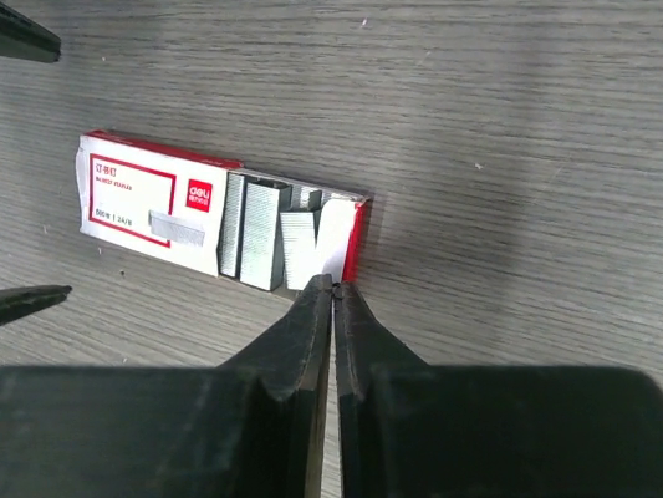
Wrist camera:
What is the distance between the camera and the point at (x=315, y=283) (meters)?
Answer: Close to 0.137 meters.
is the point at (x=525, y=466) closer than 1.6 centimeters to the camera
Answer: No
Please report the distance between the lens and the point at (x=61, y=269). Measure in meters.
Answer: Roughly 0.223 meters from the viewpoint.
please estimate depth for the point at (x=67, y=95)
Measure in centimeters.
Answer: I'd estimate 19.6 centimeters.
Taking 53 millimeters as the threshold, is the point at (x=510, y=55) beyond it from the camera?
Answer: Yes
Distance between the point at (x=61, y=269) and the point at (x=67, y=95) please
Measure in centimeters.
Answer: Best guess: 7.8 centimeters.
